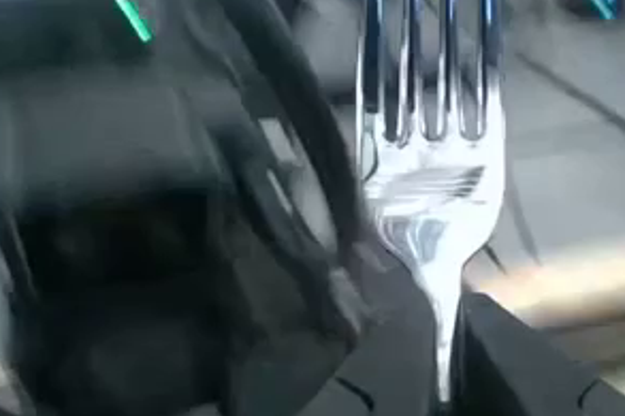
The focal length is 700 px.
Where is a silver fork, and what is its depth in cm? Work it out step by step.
Location: (431, 156)
Edge pixels: (357, 130), (504, 130)
Size in pixels = 504 − 357 = 147 px
Real size ≈ 2.6 cm
Distance from the camera = focal length × real size / size in pixels = 700 × 2.6 / 147 = 12.4 cm
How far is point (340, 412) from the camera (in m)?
0.07
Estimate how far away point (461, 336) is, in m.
0.09
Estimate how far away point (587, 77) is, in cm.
449.4
